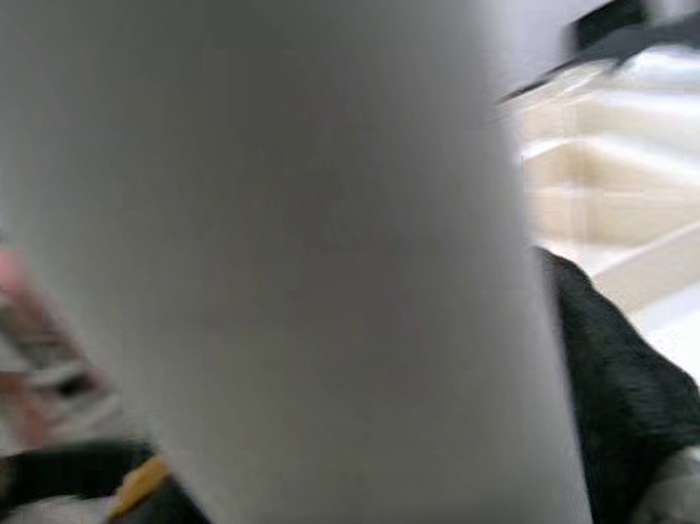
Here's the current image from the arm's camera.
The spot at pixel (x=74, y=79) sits 4.7 cm from the camera.
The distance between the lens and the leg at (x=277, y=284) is 5.4 cm.
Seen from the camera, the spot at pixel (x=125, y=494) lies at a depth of 7.2 cm.
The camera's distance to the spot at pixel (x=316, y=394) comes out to 6.0 cm.
